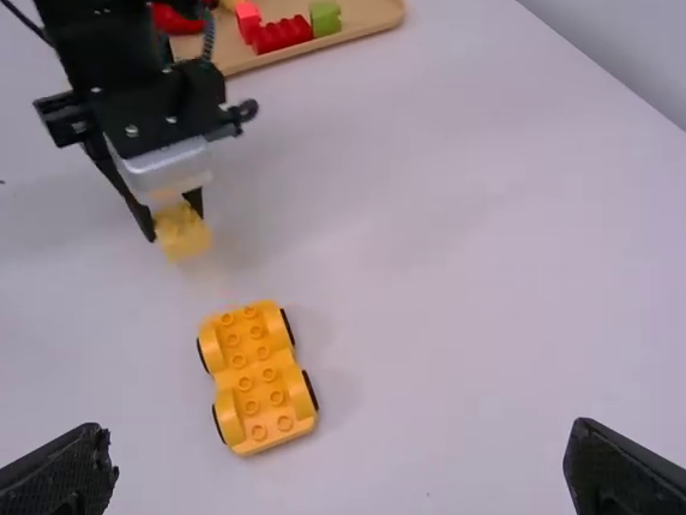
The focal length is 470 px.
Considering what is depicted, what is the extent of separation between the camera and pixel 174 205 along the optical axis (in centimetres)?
33.0

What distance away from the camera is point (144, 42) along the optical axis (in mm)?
262

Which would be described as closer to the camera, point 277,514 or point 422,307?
point 277,514

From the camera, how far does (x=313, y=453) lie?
28.3 cm

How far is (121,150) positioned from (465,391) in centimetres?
24.3

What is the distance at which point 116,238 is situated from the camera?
38.3 cm

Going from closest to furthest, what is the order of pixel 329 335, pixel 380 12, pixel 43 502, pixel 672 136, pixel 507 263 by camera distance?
1. pixel 43 502
2. pixel 329 335
3. pixel 507 263
4. pixel 672 136
5. pixel 380 12

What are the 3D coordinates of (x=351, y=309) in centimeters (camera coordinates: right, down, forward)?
(0.6, 3.7, 33.8)

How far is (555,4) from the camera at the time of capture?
551 mm

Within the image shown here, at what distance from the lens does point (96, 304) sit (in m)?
0.348

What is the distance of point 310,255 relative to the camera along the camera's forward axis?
1.200ft

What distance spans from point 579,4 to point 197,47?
0.422 m

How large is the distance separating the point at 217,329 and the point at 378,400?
115mm

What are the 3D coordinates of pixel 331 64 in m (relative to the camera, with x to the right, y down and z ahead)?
(-0.012, -0.204, 0.506)

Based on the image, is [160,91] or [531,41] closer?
[160,91]

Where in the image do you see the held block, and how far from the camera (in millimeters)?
(182,232), 317 millimeters

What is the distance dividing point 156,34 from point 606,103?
40.5 centimetres

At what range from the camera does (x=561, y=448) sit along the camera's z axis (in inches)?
10.98
